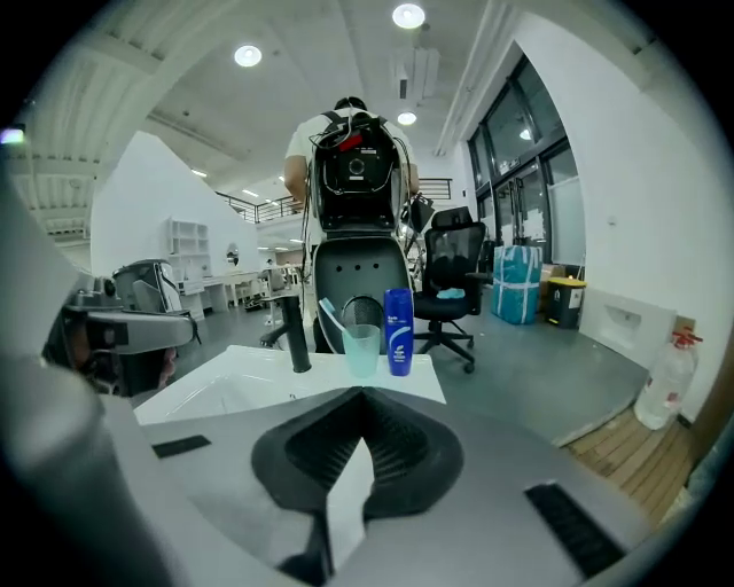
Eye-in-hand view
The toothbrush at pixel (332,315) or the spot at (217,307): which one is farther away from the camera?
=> The spot at (217,307)
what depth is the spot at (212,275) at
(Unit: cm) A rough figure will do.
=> About 279 cm
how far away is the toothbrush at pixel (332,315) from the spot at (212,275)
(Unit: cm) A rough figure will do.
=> About 393 cm
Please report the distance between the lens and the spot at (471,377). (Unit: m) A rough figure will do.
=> About 0.93 m
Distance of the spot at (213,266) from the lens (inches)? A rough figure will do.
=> About 112 in
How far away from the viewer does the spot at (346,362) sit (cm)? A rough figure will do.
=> About 40 cm
